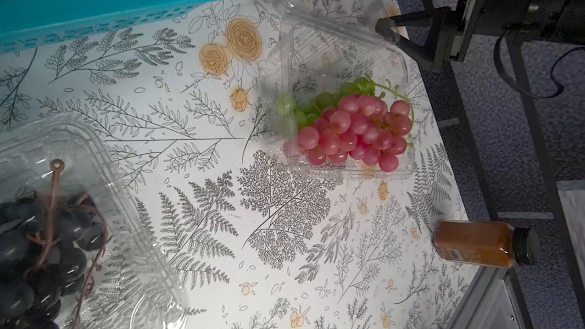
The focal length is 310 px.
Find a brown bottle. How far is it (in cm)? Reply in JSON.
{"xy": [477, 245], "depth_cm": 39.6}
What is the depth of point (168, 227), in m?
0.243
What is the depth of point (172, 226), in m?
0.245
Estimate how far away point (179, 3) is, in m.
0.152
